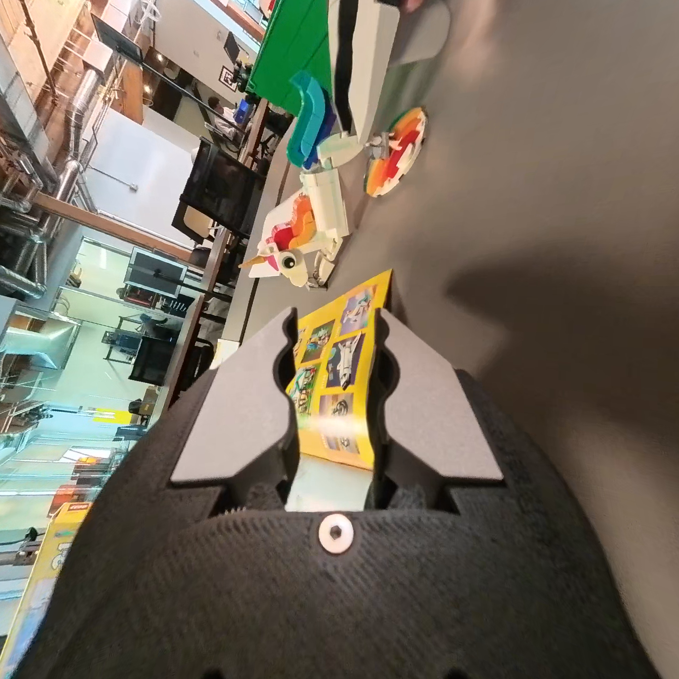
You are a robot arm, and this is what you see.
Comparing how far pixel (311, 433) and pixel (597, 673) are from the camera, the nearer is pixel (597, 673).
The distance separating pixel (311, 433) and pixel (90, 499) is roughly 603.4 centimetres.
Of pixel (626, 462) and pixel (554, 46), the one sitting further away is pixel (554, 46).
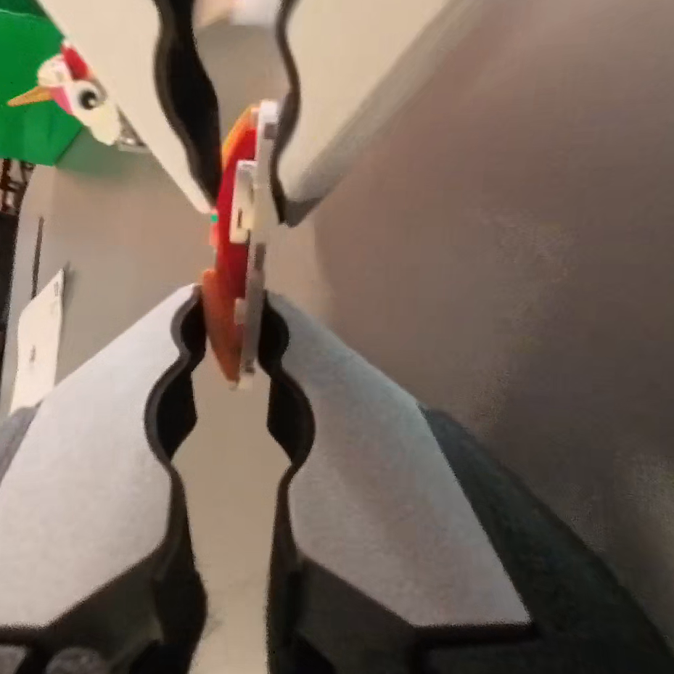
Comparing how far pixel (109, 192) and pixel (122, 531) are from the camera, the nearer is pixel (122, 531).
The distance separating pixel (244, 501) and pixel (98, 648) is roughly 13.6 centimetres.
Of pixel (154, 261) and pixel (244, 501), the one sitting further away is pixel (154, 261).
